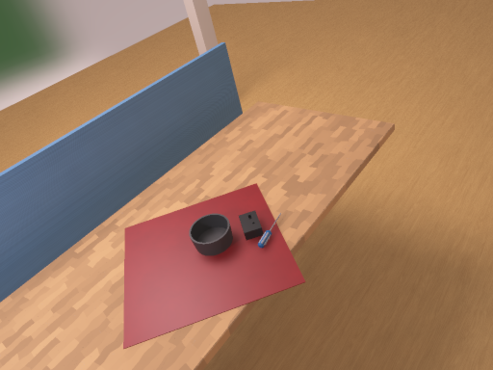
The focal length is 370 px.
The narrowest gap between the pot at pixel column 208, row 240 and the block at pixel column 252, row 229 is 0.03 meters.
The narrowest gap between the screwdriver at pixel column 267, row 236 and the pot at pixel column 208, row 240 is 0.07 meters.
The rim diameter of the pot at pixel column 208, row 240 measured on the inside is 0.10 meters.
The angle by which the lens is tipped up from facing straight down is 53°.
